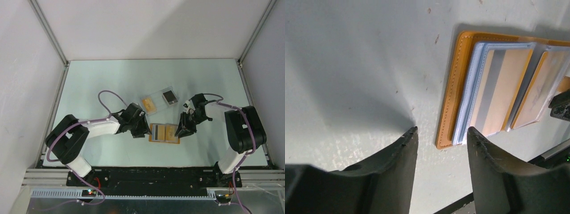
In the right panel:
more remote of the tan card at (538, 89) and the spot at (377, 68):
The tan card at (538, 89)
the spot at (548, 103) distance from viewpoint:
22.2 cm
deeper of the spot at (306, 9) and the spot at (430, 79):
The spot at (430, 79)
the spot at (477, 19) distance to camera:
12.7 cm
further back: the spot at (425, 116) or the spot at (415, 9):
The spot at (425, 116)
